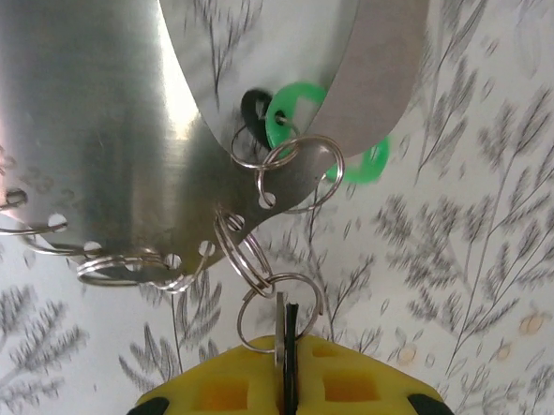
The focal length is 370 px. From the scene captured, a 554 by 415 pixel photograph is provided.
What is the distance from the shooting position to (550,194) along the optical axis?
14.9cm

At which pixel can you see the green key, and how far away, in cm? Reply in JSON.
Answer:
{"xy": [290, 112], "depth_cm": 10.9}

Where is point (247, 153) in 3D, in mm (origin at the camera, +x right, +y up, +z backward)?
(-9, 16, -110)

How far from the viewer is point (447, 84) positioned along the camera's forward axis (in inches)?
4.81

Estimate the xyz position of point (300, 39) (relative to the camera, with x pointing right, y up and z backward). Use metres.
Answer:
(0.007, 0.048, -0.106)

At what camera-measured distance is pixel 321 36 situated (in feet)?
0.351

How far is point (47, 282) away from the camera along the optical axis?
10.4 cm

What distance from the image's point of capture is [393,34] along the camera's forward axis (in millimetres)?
113

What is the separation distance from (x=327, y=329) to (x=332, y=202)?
0.049m

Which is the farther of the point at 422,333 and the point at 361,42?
the point at 422,333

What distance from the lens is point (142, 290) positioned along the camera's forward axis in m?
0.112

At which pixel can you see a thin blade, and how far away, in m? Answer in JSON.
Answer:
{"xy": [282, 337], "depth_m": 0.082}

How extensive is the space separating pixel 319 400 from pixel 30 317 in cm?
9.0

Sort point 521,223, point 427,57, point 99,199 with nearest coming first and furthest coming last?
1. point 99,199
2. point 427,57
3. point 521,223

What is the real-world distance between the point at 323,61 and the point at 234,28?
0.090 feet

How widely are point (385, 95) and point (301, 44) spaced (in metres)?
0.031

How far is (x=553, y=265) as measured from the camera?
161 millimetres

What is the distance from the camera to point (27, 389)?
11.0 cm

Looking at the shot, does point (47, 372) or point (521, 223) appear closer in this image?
point (47, 372)

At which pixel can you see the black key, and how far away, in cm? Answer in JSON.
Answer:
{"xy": [253, 106], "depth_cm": 10.6}
